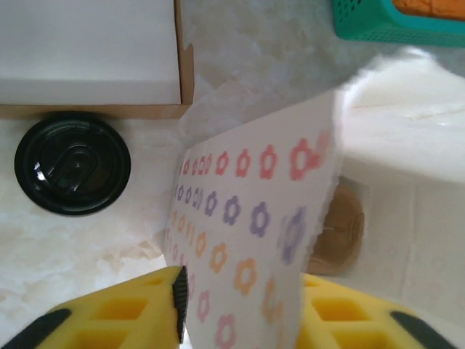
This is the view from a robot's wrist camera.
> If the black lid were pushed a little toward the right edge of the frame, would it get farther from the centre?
no
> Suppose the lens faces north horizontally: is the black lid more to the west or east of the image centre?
west
